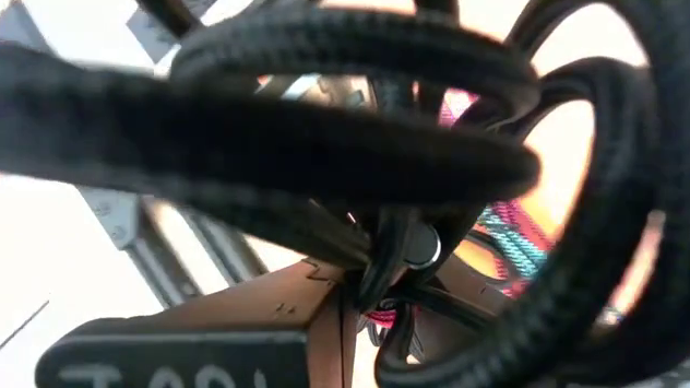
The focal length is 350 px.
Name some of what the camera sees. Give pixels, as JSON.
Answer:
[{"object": "black braided cable", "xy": [323, 139]}]

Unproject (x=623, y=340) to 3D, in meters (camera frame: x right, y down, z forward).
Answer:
(0.028, 0.015, 0.034)

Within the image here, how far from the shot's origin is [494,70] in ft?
0.162

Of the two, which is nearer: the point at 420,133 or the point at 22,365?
the point at 420,133

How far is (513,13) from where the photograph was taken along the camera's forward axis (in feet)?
0.606

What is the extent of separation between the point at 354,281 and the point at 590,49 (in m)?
0.183

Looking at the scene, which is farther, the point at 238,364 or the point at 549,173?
the point at 549,173

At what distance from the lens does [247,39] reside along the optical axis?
46mm

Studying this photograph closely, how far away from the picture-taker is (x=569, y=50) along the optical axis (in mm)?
180

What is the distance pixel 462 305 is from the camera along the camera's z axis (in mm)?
64

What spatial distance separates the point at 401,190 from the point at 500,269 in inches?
6.84

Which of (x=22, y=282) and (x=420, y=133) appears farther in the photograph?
(x=22, y=282)

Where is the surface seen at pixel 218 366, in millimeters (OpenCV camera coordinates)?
(-13, 18, 36)

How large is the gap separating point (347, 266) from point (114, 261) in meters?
0.268

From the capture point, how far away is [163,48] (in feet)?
0.803

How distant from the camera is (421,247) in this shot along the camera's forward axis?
0.255 ft

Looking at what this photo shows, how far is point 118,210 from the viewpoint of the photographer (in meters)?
0.252

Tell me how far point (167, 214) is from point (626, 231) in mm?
264
